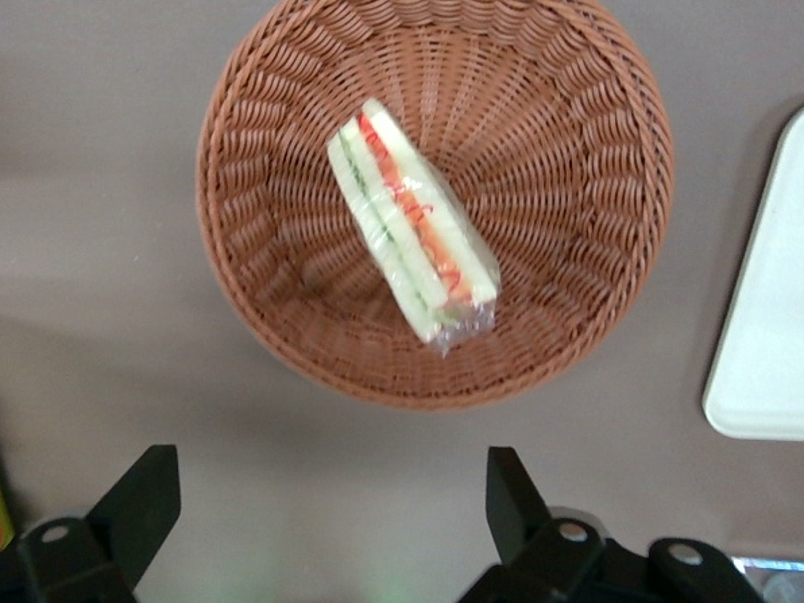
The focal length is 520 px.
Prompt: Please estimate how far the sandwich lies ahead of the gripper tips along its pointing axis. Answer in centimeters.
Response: About 13.4 centimetres.

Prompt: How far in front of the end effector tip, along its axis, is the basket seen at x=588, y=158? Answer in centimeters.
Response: About 20.0 centimetres.

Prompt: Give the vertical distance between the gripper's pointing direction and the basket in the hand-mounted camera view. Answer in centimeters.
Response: Up 10.5 centimetres.

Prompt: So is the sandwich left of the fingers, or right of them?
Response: Right.

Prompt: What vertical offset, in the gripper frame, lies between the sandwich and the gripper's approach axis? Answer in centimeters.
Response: Up 6.0 centimetres.

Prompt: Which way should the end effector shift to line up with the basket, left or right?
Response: Right.

